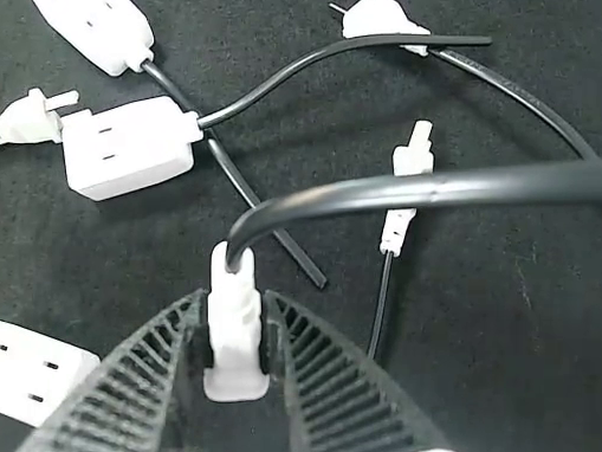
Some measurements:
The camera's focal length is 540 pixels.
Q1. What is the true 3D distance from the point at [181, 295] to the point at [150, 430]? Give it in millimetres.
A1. 128 millimetres.

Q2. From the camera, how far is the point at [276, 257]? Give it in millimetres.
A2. 214 millimetres.

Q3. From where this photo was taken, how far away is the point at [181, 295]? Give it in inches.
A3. 8.4 inches.

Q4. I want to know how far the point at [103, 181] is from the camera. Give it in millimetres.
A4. 212 millimetres.

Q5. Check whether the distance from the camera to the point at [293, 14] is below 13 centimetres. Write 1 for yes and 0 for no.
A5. 0

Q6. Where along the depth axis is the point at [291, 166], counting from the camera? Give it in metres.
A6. 0.226 metres.

